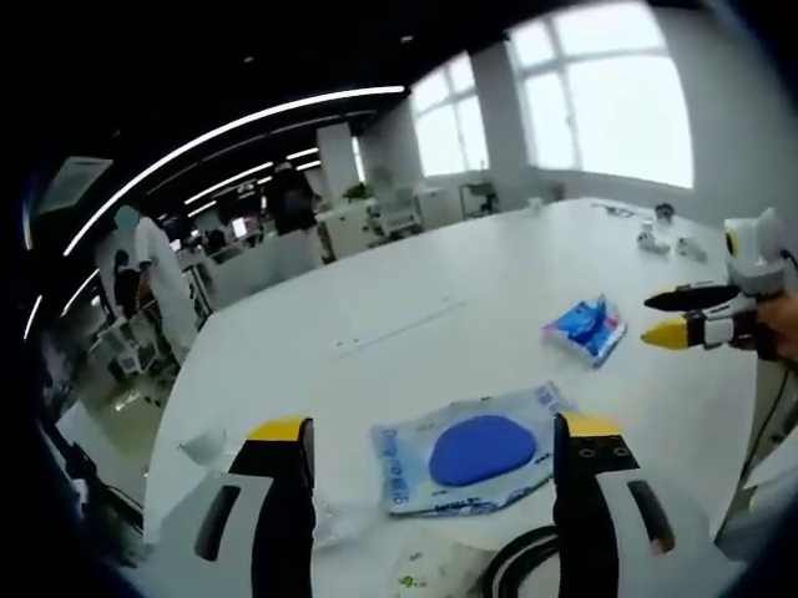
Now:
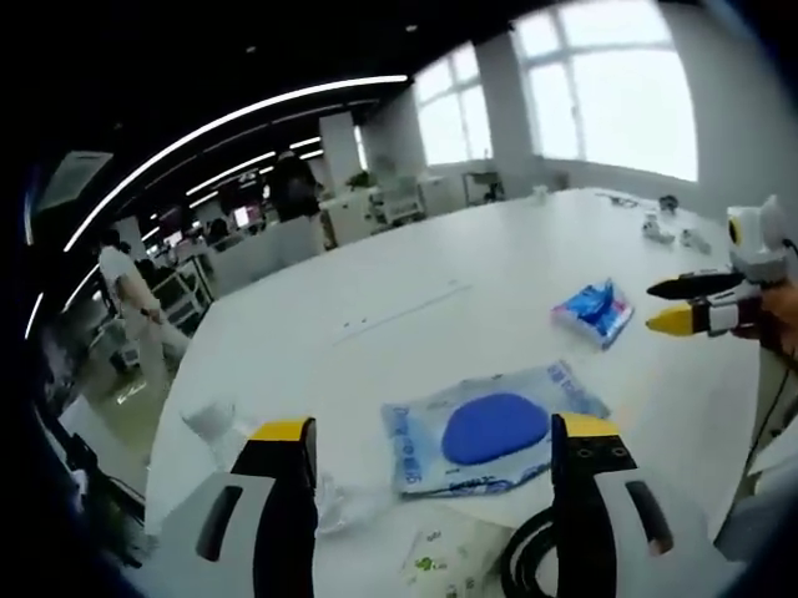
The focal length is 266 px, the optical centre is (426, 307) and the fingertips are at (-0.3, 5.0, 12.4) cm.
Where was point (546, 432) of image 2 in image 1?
[535, 451]
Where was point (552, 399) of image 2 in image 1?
[540, 421]
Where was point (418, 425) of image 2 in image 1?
[406, 447]
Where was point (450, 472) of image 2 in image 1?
[437, 494]
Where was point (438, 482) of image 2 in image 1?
[424, 503]
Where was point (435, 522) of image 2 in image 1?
[418, 543]
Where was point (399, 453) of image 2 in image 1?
[387, 473]
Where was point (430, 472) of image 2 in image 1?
[417, 493]
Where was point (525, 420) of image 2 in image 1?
[512, 442]
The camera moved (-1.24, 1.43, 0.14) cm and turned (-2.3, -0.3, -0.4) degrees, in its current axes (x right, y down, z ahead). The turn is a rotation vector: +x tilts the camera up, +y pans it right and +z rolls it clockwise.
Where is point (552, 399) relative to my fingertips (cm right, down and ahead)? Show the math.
In image 1: (540, 421)
Lens distortion: too large to triangulate
Estimated depth ≈ 25.3 cm
Right of the camera ≈ 13.7 cm
Down from the camera ≈ 10.0 cm
From the fingertips = (right, down, depth) − fingertips = (13.7, 10.0, 25.3) − (-0.3, 5.0, 12.4) = (14.0, 5.0, 12.9) cm
Between the fingers? no
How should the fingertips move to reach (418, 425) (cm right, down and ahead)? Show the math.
In image 1: (406, 447)
Lens distortion: too large to triangulate
Estimated depth ≈ 25.6 cm
Right of the camera ≈ -0.9 cm
Down from the camera ≈ 12.2 cm
From the fingertips = (right, down, depth) − fingertips = (-0.9, 12.2, 25.6) − (-0.3, 5.0, 12.4) = (-0.6, 7.2, 13.2) cm
Between the fingers? no
